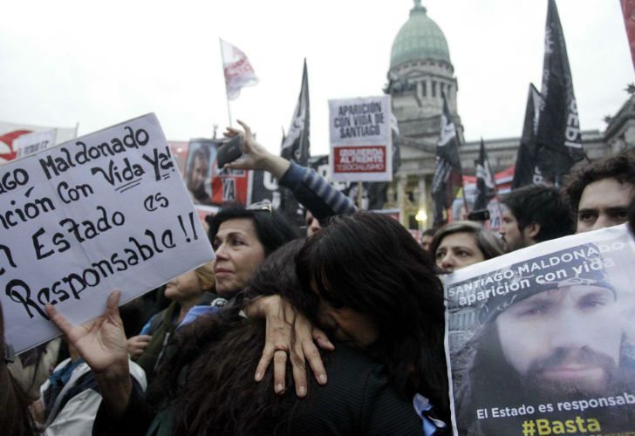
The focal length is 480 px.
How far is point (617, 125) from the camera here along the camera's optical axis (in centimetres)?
1998

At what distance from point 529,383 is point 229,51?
313 inches

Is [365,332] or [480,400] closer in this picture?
[480,400]

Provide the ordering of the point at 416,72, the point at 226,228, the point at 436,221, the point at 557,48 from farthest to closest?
the point at 416,72 → the point at 436,221 → the point at 557,48 → the point at 226,228

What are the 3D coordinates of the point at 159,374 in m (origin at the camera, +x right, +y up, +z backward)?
(-0.54, -0.54, -1.67)

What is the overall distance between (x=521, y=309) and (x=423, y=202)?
48879 millimetres

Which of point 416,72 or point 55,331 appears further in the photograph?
point 416,72

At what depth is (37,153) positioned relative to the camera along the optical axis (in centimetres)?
172

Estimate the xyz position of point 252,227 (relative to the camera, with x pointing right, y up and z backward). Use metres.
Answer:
(-0.38, -0.05, -2.80)

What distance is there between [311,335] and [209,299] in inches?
57.7

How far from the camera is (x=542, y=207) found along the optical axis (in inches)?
148

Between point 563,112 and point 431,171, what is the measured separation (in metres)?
44.4

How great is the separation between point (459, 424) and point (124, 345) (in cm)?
121

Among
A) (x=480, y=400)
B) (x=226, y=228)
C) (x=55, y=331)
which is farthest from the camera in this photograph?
(x=226, y=228)

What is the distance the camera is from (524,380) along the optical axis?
1.11 meters

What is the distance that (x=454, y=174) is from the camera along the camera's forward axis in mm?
10062

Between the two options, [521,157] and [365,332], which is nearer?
[365,332]

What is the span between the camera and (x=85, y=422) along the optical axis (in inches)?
74.2

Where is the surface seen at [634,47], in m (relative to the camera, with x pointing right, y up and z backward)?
(1.91, 1.03, -2.92)

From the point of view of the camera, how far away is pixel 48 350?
11.0ft

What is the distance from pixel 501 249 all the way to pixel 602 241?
230 cm

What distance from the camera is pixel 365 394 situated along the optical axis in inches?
48.6

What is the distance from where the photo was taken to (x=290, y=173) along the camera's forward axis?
9.99 feet
